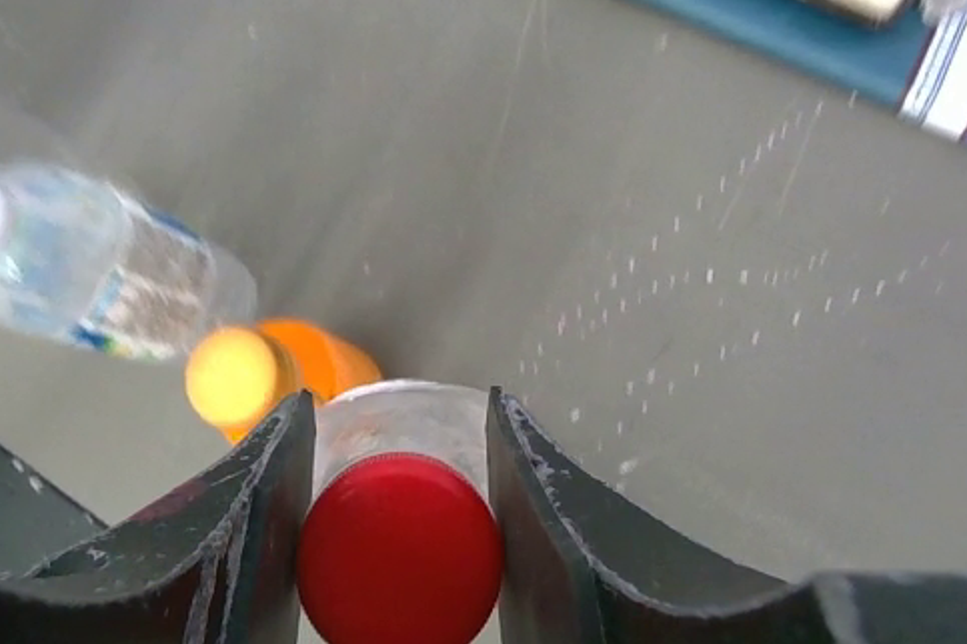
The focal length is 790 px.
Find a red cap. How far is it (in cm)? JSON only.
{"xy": [399, 565], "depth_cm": 11.2}
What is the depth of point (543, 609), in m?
0.085
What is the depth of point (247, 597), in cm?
7.9
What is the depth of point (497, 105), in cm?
42.8
